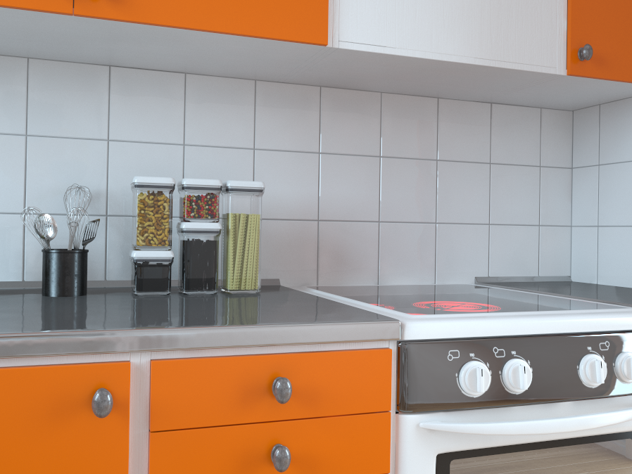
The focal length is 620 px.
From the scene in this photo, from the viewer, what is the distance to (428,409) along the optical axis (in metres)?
1.08

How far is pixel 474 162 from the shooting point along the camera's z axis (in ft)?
6.26

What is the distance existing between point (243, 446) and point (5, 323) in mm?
405

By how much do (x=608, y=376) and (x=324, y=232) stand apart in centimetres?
80

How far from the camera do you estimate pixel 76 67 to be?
1489 millimetres

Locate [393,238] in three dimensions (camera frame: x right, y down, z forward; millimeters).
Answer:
(222, 3, 1807)

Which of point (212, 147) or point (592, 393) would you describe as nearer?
point (592, 393)

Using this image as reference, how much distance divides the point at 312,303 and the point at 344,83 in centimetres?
70

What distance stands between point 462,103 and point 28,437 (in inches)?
58.7

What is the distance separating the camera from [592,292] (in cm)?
164

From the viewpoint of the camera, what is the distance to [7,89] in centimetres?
144

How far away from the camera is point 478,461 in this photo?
1.12 m

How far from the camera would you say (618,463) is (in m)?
1.24

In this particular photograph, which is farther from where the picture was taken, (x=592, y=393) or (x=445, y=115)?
(x=445, y=115)

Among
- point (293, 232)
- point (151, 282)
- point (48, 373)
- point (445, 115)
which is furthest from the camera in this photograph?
point (445, 115)

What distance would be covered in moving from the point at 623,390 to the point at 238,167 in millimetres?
1016

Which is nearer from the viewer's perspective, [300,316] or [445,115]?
[300,316]

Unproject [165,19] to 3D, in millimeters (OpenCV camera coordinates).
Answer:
(-298, -430, 1214)

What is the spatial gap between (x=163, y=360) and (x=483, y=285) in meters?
1.11

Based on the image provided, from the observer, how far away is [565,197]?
6.66ft

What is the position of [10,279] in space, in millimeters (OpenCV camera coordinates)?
(-719, 100, 1445)

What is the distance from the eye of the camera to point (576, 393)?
3.85ft

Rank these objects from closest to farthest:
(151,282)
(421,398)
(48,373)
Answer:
(48,373), (421,398), (151,282)
